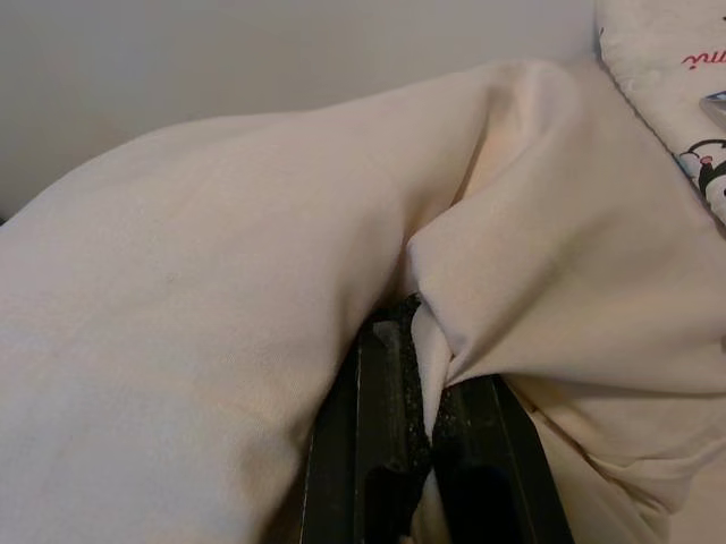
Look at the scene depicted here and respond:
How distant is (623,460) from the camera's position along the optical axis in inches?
3.94

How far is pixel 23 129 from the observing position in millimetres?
925

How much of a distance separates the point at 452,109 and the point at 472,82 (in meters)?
0.013

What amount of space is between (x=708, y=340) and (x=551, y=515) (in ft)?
0.217

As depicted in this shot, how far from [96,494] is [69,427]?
0.011m

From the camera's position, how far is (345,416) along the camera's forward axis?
2.68 inches

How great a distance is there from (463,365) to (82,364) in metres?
0.061

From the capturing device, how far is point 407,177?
96 mm

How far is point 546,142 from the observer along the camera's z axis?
0.100 meters

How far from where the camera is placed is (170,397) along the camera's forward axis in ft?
0.221

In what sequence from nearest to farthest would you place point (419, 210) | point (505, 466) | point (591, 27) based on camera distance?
point (505, 466) < point (419, 210) < point (591, 27)

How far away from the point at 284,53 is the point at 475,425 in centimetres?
90.6

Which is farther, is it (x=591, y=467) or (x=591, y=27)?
(x=591, y=27)

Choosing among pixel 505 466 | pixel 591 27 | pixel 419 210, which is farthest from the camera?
pixel 591 27

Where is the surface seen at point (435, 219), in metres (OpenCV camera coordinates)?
(0.015, -0.009, 0.090)

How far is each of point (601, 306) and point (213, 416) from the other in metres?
0.074

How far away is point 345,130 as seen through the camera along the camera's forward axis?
106mm

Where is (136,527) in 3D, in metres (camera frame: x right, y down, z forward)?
(-0.030, 0.035, 0.062)

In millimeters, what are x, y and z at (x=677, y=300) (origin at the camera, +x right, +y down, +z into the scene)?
(69, 7, 100)

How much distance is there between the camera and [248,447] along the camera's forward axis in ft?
0.207

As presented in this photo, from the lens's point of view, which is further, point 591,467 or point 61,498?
point 591,467

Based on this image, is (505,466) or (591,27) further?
(591,27)

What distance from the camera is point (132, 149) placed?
0.401 feet
